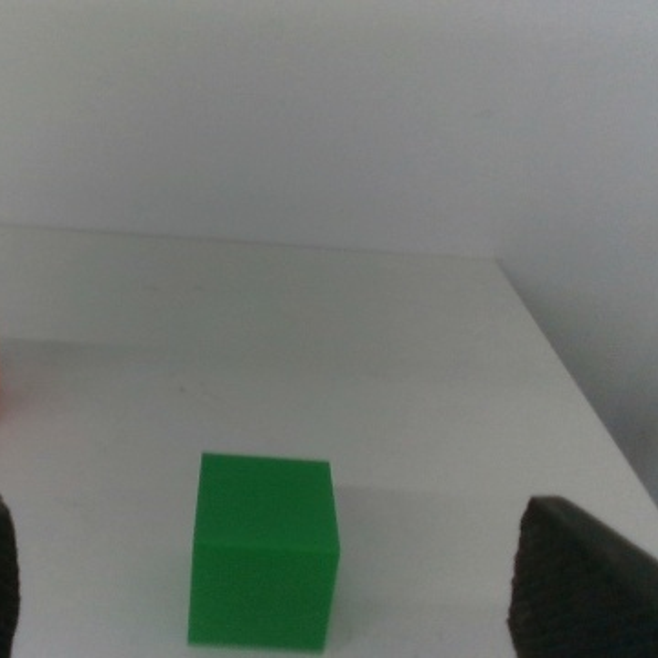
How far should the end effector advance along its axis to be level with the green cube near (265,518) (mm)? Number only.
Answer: 149
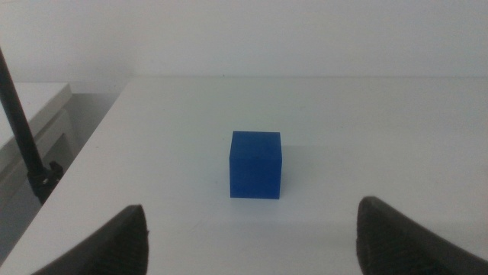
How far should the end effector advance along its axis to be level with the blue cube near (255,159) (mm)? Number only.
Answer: 194
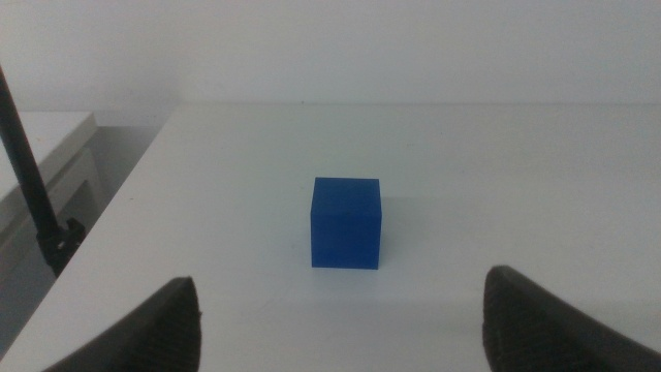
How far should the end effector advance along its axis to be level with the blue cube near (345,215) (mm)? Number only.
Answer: 194
